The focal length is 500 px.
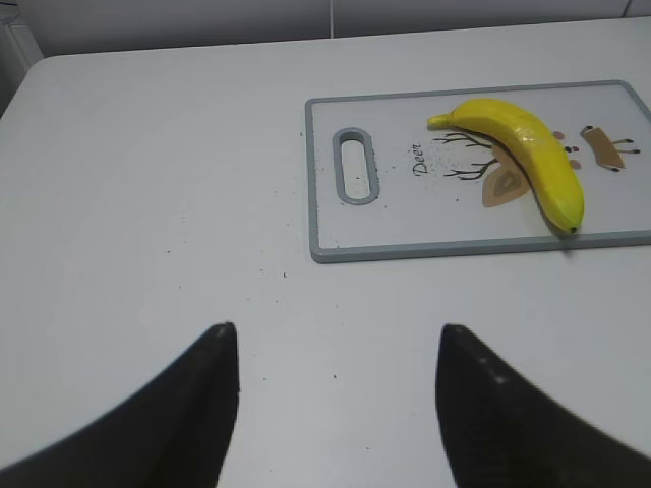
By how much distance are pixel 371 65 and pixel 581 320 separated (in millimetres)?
379

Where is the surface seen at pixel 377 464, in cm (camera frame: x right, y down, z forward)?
(3.1, 14.8, 31.7)

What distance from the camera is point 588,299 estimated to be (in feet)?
1.28

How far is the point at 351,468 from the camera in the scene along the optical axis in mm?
315

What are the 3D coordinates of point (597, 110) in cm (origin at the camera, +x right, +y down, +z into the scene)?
(28.3, -12.4, 52.9)

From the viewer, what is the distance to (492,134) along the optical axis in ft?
1.60

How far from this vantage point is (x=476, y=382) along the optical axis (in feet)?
0.30

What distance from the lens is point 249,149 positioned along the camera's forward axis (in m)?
0.52

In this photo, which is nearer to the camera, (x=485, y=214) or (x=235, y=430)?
(x=235, y=430)

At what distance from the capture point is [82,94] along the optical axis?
0.59m

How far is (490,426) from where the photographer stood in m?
0.09

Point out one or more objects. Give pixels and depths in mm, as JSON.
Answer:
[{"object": "board", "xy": [407, 218], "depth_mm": 441}]

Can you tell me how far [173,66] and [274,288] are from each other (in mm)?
362

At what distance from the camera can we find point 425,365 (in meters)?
0.36

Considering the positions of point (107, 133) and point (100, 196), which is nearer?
point (100, 196)

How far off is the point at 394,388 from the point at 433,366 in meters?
0.03

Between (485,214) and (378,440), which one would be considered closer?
(378,440)

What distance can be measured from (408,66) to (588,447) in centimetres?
58.2
